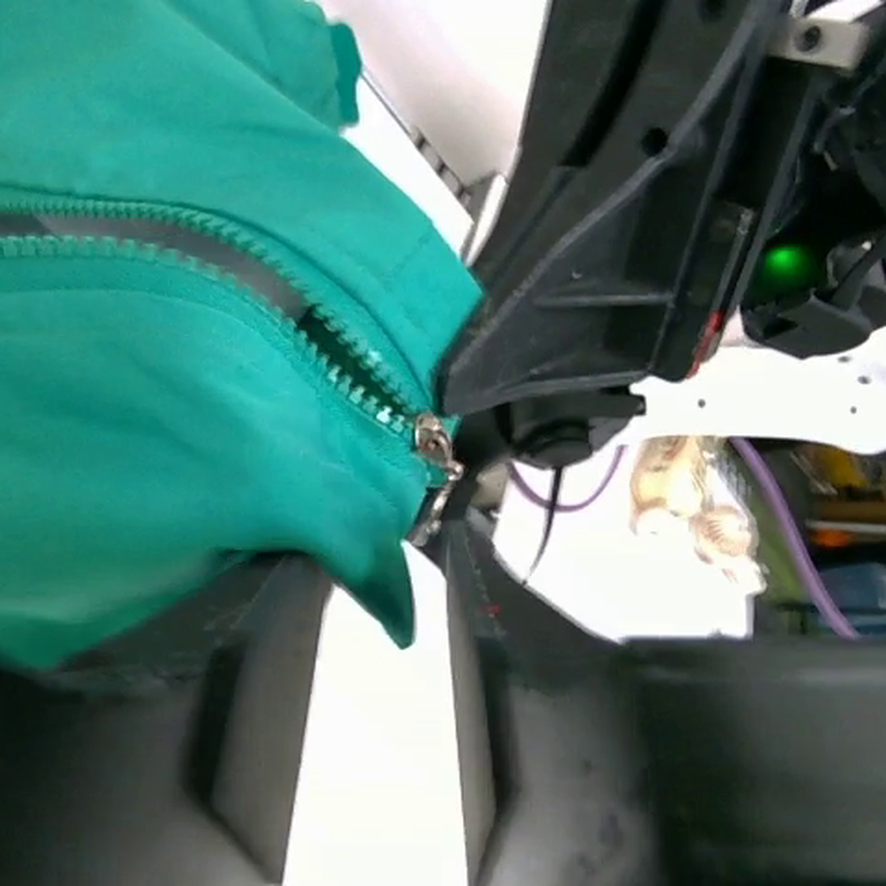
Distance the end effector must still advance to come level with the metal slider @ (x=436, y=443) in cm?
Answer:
approx. 2.0 cm
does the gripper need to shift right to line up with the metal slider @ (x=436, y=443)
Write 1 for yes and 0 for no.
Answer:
1
